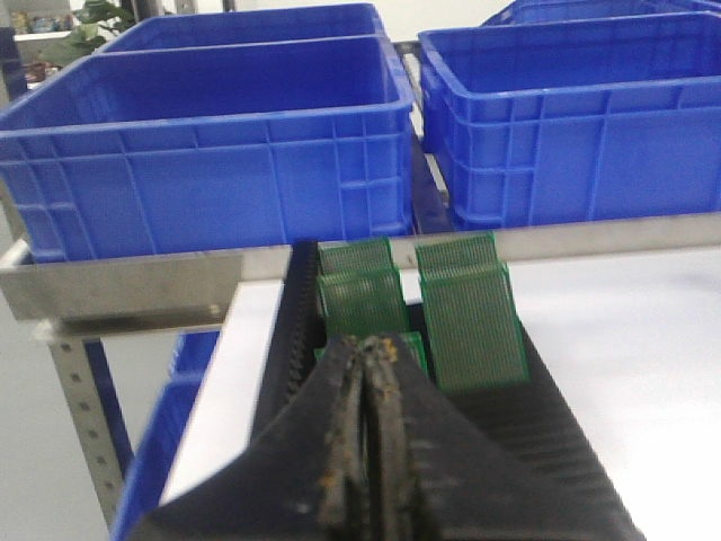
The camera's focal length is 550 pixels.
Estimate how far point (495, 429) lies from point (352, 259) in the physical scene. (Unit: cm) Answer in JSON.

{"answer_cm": 17.8}

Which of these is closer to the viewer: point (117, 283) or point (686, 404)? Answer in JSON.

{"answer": "point (686, 404)"}

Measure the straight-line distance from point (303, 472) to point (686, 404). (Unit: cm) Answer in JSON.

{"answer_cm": 39.6}

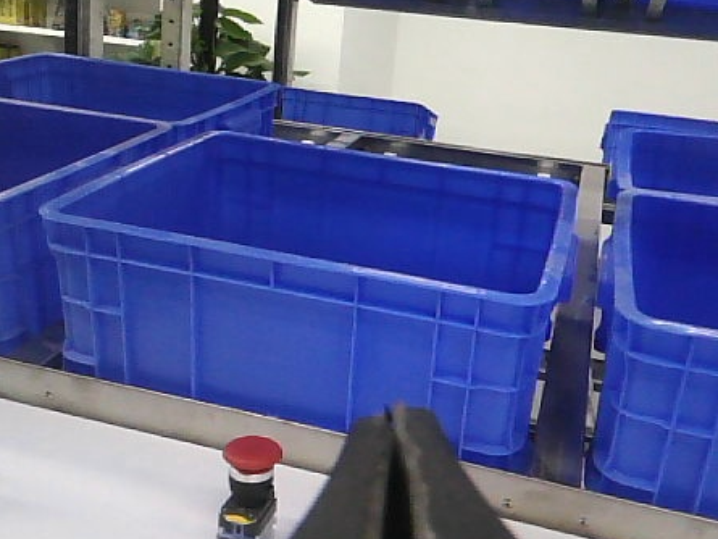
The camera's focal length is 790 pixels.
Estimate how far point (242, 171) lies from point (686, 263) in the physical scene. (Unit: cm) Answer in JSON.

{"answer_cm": 49.9}

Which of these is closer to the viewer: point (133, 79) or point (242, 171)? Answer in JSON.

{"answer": "point (242, 171)"}

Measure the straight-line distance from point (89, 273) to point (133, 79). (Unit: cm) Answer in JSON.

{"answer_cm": 71.4}

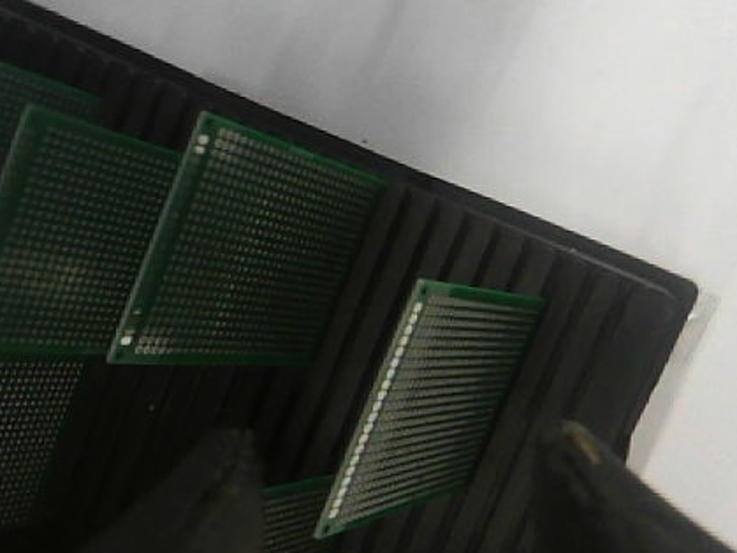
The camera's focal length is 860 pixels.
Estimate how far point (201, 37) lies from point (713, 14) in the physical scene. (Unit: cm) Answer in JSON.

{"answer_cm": 17.0}

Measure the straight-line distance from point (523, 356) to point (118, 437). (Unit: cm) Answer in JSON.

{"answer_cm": 12.9}

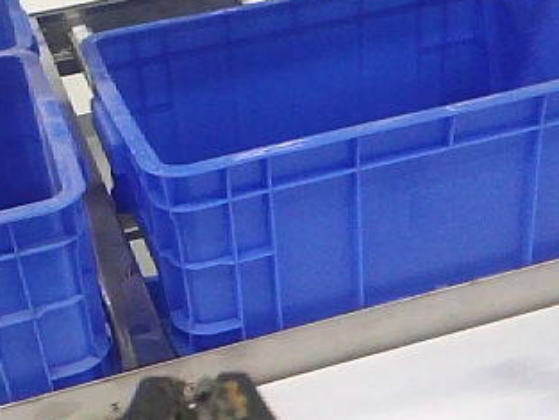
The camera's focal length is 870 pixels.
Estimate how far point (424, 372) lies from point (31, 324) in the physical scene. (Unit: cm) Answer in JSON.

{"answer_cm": 27.9}

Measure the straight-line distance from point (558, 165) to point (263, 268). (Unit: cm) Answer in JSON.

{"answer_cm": 23.1}

